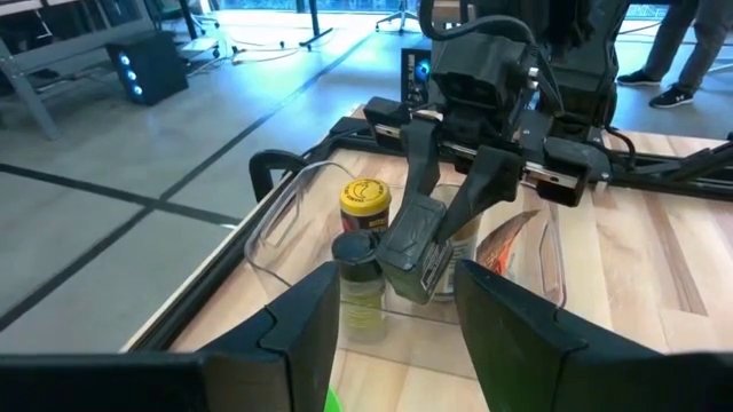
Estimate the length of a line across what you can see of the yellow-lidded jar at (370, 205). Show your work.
Actual span ≈ 4.5 cm
Opposite edges: (340, 202), (388, 207)
Span in pixels = √((388 - 340)² + (207 - 202)²) = 48 px
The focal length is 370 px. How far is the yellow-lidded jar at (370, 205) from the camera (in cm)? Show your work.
Distance from the camera = focal length · actual span / span in pixels = 370 · 4.5 / 48 = 34.7 cm
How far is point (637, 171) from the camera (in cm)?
51.6
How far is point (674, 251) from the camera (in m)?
0.426
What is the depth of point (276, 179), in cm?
60.3
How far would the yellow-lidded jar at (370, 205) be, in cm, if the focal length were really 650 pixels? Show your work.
Distance from the camera = focal length · actual span / span in pixels = 650 · 4.5 / 48 = 60.9 cm
